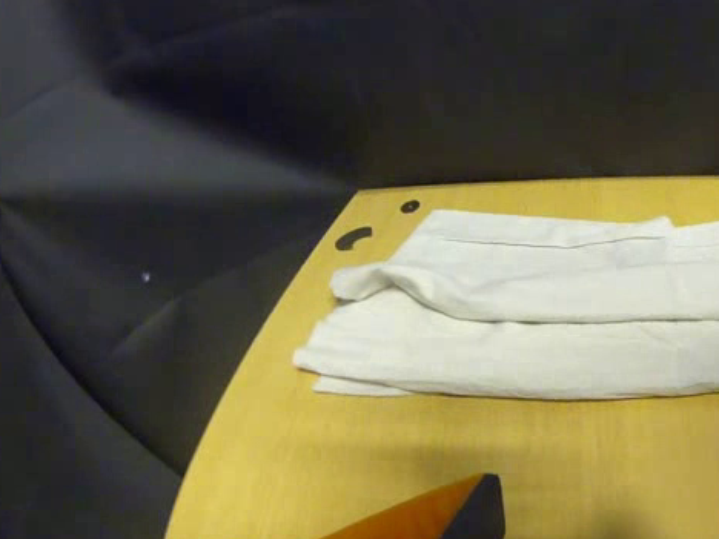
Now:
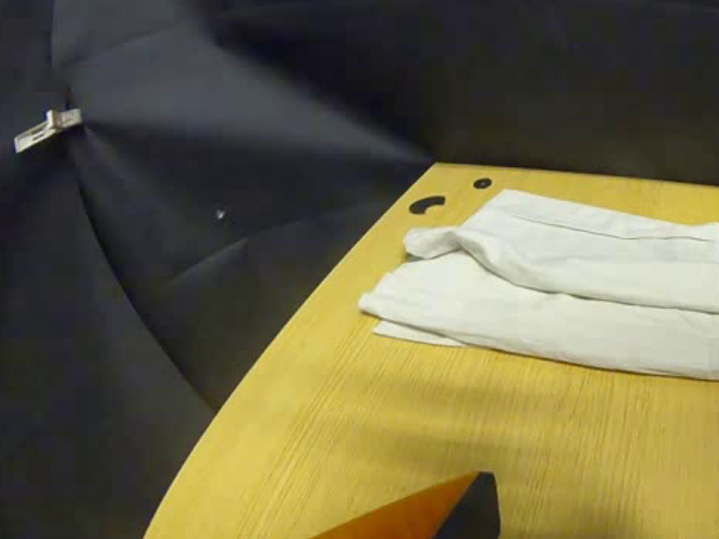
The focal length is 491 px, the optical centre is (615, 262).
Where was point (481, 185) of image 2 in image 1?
[409, 208]
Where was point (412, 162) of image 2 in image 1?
[334, 193]
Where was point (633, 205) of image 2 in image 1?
[572, 208]
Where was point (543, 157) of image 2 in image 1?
[469, 169]
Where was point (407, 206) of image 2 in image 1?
[334, 243]
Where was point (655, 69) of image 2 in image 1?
[575, 61]
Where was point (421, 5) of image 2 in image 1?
[317, 22]
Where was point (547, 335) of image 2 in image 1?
[501, 369]
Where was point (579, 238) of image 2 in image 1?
[519, 254]
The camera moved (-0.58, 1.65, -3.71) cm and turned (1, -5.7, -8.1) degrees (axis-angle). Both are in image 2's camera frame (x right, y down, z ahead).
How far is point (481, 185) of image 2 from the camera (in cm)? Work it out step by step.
Match in image 1: (409, 208)
Lens distortion: too large to triangulate
Depth by eye ≈ 58.8 cm
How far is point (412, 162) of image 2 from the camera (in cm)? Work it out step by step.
Match in image 1: (334, 193)
Lens distortion: too large to triangulate
Depth by eye ≈ 61.0 cm
